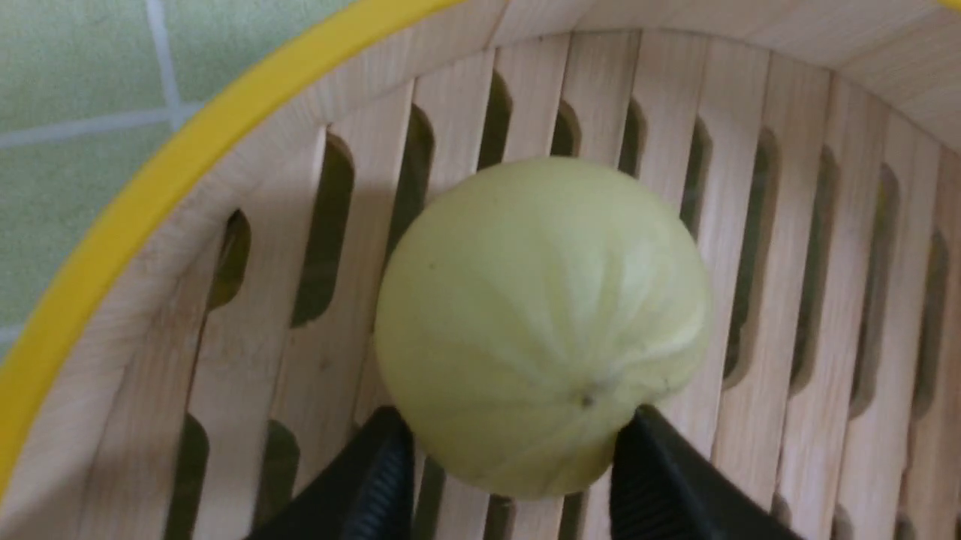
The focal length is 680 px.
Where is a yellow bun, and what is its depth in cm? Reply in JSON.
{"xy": [541, 322], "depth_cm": 9.9}
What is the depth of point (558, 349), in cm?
9.9
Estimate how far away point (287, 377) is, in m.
0.125
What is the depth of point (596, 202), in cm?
10.6
